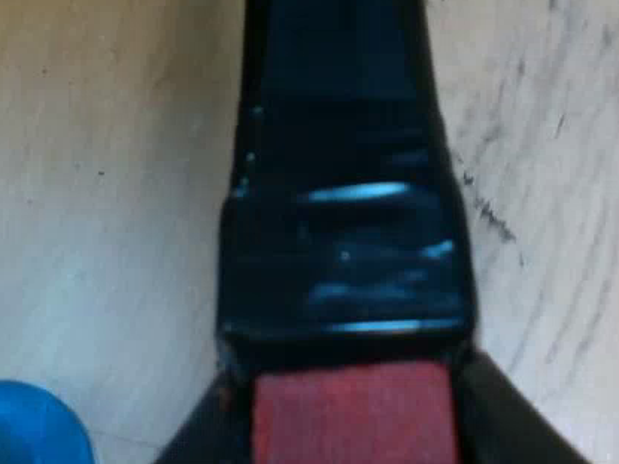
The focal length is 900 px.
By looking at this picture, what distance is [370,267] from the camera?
9.2 centimetres

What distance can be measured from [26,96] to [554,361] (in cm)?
17.0

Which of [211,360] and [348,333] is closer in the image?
[348,333]

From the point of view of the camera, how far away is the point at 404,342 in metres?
0.09

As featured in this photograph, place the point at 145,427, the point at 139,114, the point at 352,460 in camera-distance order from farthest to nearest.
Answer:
the point at 139,114
the point at 145,427
the point at 352,460

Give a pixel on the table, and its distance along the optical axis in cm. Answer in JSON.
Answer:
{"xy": [607, 138], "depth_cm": 26.9}

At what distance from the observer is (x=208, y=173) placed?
26.3 cm

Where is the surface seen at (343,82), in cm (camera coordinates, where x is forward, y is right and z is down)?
(10.2, 0.4, -1.7)

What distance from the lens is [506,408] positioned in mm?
97

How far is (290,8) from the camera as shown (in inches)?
4.18

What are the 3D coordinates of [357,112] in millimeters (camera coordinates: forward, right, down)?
(100, 5, -13)

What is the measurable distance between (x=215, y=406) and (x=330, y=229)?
2.4 cm

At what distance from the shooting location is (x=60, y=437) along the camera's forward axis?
22.5 cm

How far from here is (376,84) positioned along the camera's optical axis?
102mm

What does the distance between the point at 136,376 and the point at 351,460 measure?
0.17 metres

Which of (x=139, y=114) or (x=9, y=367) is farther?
(x=139, y=114)

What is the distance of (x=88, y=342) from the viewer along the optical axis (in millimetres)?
246
